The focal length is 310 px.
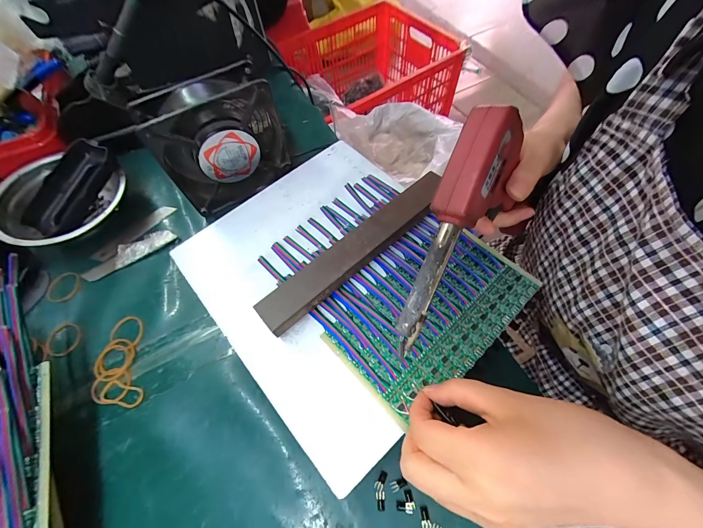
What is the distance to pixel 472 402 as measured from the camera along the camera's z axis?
18.7cm

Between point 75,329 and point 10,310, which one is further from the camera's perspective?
point 75,329

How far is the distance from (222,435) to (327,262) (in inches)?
6.53

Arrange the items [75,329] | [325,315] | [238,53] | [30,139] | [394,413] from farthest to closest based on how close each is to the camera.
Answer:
1. [238,53]
2. [30,139]
3. [75,329]
4. [325,315]
5. [394,413]

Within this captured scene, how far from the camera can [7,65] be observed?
0.339 metres

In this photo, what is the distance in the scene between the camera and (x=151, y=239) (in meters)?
0.334

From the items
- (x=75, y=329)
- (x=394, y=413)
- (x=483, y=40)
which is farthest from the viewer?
(x=483, y=40)

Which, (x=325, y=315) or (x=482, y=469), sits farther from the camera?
(x=325, y=315)

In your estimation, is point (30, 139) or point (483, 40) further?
point (483, 40)

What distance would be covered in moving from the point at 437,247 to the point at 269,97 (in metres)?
0.215

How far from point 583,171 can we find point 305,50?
4.613ft

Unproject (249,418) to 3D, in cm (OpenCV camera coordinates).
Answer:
(-8.6, 12.9, 25.6)

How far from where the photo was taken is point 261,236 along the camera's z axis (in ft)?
0.985

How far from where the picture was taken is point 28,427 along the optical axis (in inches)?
8.68

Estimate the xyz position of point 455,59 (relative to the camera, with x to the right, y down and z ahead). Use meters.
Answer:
(0.377, -0.740, 1.107)

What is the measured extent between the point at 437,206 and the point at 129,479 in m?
0.313

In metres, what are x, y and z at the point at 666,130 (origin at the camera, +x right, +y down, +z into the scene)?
(0.185, -0.078, 0.179)

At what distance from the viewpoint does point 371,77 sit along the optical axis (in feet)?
5.396

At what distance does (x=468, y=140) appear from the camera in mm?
203

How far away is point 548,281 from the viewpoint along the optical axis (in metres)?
0.257

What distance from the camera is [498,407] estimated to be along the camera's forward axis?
0.174 meters

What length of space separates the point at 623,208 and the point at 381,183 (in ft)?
0.643

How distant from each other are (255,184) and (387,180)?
0.156 meters
